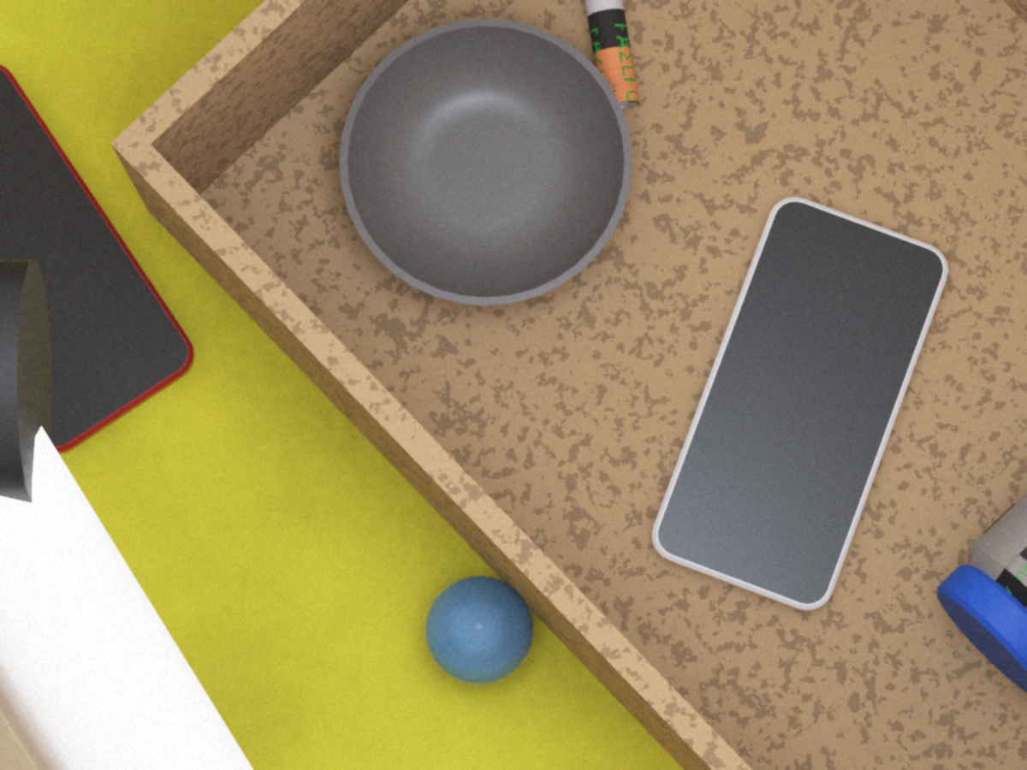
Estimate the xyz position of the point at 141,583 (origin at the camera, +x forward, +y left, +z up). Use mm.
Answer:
(1268, 138, -74)

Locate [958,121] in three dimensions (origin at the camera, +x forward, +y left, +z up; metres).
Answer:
(1.290, -0.169, 0.100)

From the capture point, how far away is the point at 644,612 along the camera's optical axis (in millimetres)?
1263

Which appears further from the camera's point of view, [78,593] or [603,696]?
[603,696]

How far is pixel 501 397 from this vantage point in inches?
50.20

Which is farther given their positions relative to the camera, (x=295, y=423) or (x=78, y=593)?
(x=295, y=423)

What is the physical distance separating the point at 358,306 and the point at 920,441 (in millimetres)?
217

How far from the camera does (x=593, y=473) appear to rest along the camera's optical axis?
1271 mm

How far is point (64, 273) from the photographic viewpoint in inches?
50.26

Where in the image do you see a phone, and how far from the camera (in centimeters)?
(799,404), 126.6 centimeters

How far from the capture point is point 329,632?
126.6 centimetres

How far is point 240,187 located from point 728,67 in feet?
0.63

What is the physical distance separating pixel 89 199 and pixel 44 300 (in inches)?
16.65

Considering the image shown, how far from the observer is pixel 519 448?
127.2 cm

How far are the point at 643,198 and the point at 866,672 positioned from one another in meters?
0.20

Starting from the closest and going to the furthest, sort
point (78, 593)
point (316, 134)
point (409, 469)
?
point (78, 593) → point (409, 469) → point (316, 134)

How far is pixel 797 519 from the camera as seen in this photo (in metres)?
1.26

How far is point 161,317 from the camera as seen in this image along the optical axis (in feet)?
4.18

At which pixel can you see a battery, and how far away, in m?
(613, 49), 1.279 m
